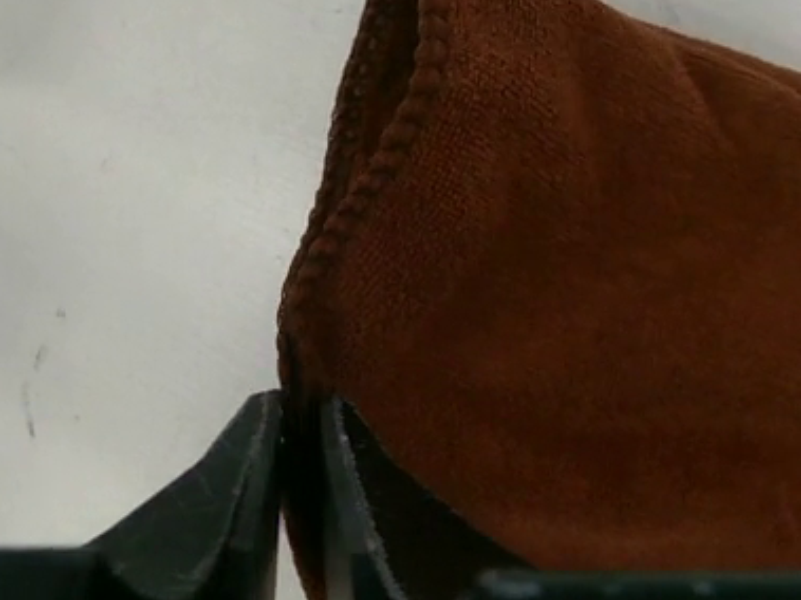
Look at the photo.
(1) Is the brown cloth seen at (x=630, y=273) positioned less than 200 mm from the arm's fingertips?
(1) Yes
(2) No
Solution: 1
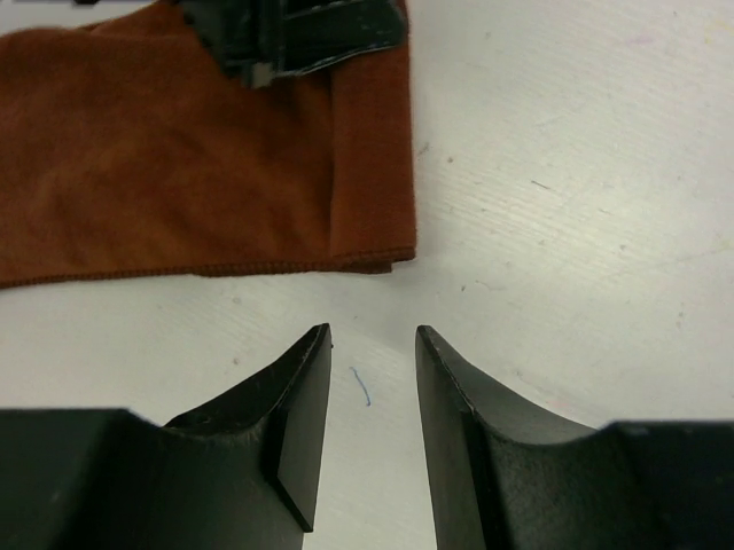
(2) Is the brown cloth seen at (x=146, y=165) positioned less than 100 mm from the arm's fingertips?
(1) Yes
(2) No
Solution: 2
